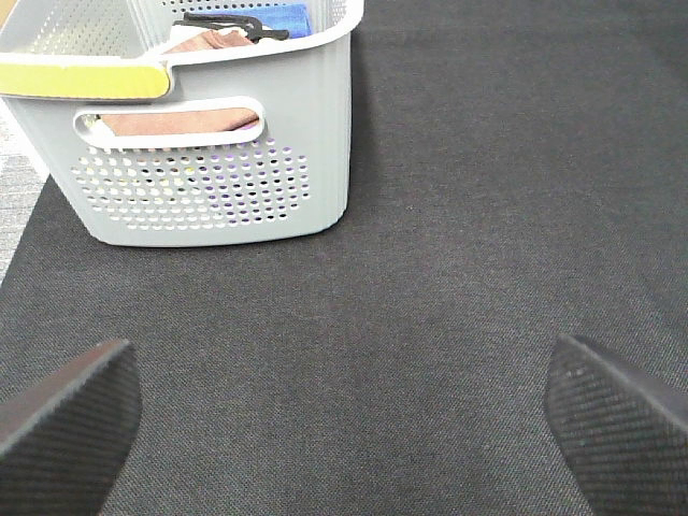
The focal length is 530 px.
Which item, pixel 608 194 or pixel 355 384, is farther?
pixel 608 194

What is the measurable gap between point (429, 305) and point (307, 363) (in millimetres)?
96

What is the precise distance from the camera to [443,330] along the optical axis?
370 millimetres

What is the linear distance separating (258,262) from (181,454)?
146 millimetres

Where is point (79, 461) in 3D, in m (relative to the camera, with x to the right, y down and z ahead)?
(-0.043, 0.037, 0.087)

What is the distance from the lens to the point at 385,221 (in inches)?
17.07

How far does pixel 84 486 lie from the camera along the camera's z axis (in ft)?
0.291

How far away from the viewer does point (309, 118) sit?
328 millimetres

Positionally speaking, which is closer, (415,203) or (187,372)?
(187,372)

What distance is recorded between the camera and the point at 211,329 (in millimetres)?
378

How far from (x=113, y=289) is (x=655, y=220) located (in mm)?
424

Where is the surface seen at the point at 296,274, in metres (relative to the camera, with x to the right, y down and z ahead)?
(-0.035, 0.031, 0.404)

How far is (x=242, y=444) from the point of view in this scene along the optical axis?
328mm

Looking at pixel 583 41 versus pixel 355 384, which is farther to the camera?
pixel 583 41

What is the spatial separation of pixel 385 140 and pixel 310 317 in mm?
199

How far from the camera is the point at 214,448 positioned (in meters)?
0.326

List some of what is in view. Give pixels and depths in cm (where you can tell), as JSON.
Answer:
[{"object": "blue cloth", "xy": [275, 16]}, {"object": "folded brownish-pink towel", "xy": [184, 120], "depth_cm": 32.9}, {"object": "yellow strip", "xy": [81, 76], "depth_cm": 28.5}]

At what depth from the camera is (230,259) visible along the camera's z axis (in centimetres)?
41.6
